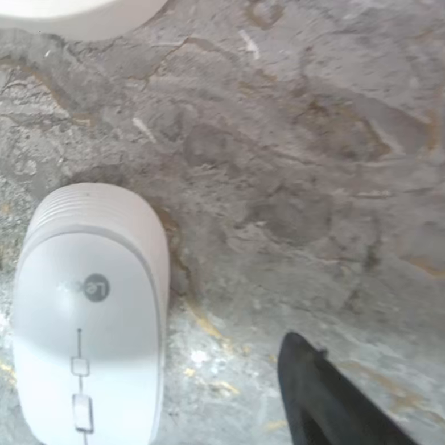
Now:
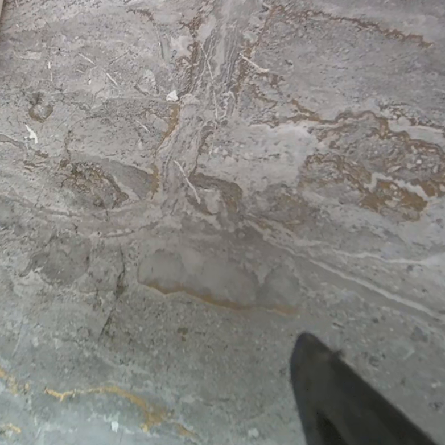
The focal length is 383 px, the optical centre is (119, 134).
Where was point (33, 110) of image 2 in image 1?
[252, 9]
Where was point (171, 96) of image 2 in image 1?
out of view
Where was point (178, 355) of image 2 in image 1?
[442, 345]
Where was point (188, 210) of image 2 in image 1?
out of view
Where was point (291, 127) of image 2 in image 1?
out of view
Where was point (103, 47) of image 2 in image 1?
out of view
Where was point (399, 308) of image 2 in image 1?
out of view
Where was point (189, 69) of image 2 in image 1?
out of view
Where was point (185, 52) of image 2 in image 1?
out of view
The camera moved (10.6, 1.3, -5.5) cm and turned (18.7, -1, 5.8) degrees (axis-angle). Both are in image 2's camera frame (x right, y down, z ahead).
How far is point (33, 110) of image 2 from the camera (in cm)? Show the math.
In image 1: (252, 9)
Lens distortion: small, but non-square pixels can throw off triangulation
Depth by eye ≈ 22.2 cm
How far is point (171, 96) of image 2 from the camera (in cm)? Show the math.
In image 1: out of view, so can't triangulate
Depth by eye ≈ 20.7 cm
